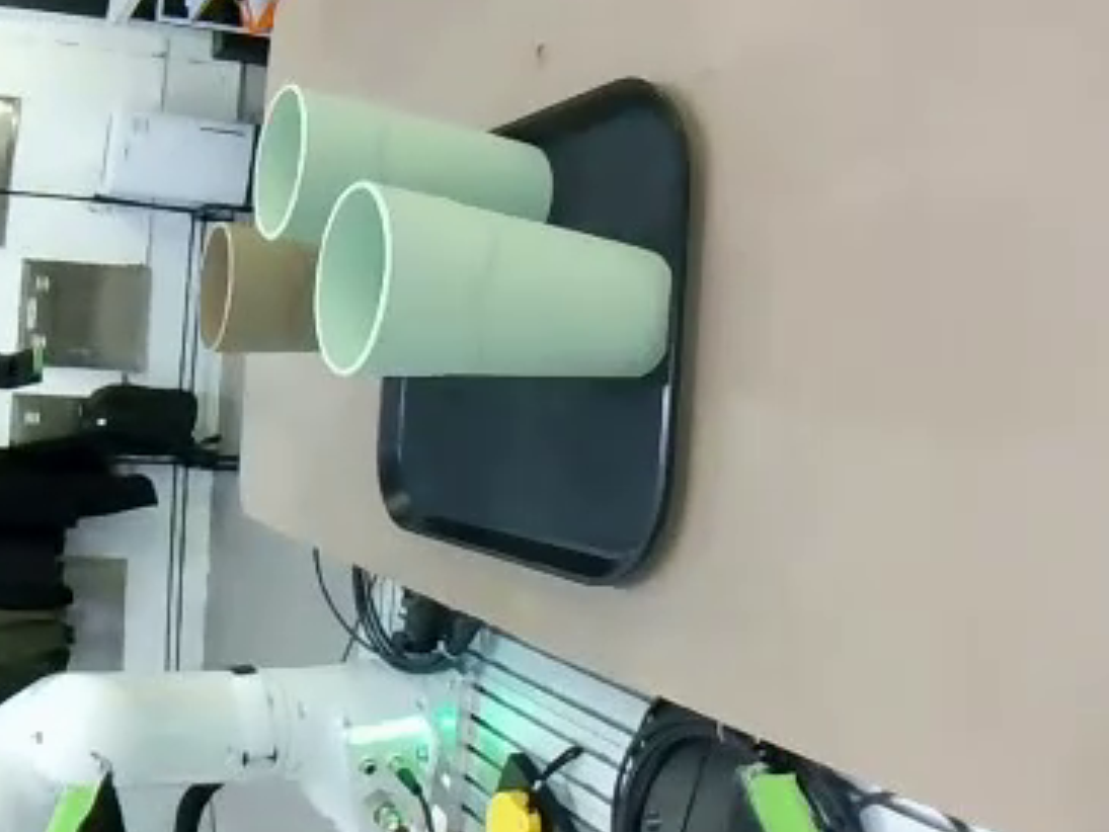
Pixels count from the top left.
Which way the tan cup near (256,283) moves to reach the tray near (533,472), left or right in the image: right.
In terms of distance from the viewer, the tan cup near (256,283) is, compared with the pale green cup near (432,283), farther.
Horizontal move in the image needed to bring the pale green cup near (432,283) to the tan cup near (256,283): left.
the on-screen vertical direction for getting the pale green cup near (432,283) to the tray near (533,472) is down
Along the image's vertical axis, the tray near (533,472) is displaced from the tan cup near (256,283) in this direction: down.
